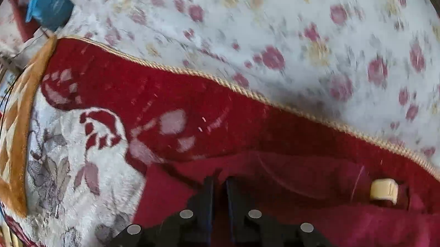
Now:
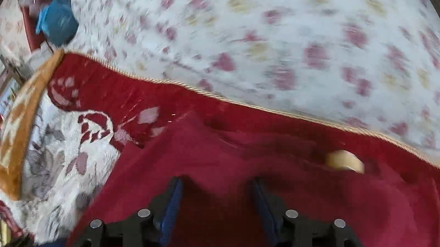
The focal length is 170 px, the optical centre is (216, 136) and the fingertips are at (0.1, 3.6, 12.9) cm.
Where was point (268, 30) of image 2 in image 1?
[333, 30]
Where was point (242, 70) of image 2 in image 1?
[292, 71]
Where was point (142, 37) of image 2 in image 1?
[154, 16]
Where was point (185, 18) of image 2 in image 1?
out of view
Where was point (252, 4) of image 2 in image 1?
out of view
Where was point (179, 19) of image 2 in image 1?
out of view
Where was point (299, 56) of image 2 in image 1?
[364, 66]
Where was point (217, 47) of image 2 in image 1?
[263, 38]
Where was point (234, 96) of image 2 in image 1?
[276, 97]
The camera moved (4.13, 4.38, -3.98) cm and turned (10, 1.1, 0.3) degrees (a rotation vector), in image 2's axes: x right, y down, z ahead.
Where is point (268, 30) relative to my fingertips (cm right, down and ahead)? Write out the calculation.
Match in image 1: (333, 30)
Lens distortion: too large to triangulate
Estimated depth ≈ 15.7 cm
Right of the camera ≈ 5.8 cm
Down from the camera ≈ -11.9 cm
From the fingertips = (right, down, depth) - fingertips = (5.8, -11.9, 15.7) - (0.1, 3.6, 12.9) = (5.7, -15.5, 2.8) cm
If I closed now, would that point be between the fingertips? no
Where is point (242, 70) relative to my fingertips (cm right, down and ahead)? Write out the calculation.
Match in image 1: (292, 71)
Lens distortion: too large to triangulate
Estimated depth ≈ 19.9 cm
Right of the camera ≈ 3.2 cm
Down from the camera ≈ -8.2 cm
From the fingertips = (right, down, depth) - fingertips = (3.2, -8.2, 19.9) - (0.1, 3.6, 12.9) = (3.1, -11.8, 7.0) cm
If I closed now, would that point be between the fingertips? no
